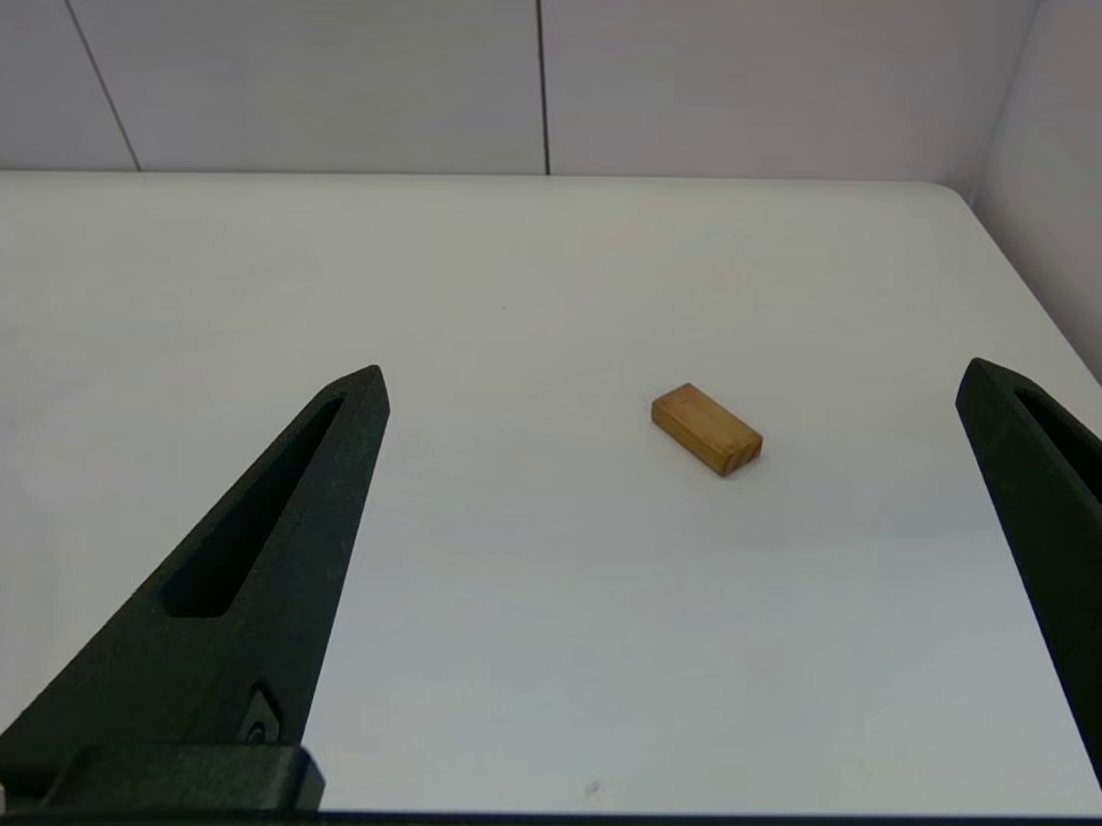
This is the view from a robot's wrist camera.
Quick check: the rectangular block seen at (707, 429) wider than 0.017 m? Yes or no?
Yes.
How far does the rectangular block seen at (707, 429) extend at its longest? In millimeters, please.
Approx. 62 mm.
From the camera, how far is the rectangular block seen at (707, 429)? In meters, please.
Approx. 0.394 m.
